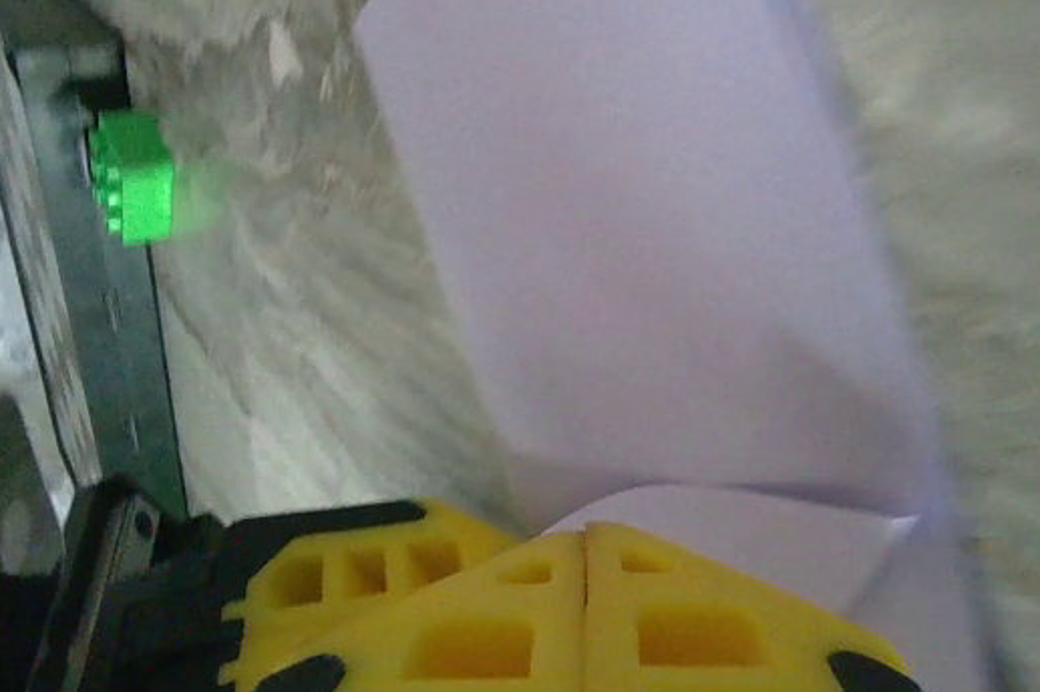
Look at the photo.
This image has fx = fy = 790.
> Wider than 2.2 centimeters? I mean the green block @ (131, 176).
yep
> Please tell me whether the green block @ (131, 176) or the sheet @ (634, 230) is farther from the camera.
the green block
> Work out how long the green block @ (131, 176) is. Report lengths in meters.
~0.058 meters
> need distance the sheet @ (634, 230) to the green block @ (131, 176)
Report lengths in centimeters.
~27.3 centimeters
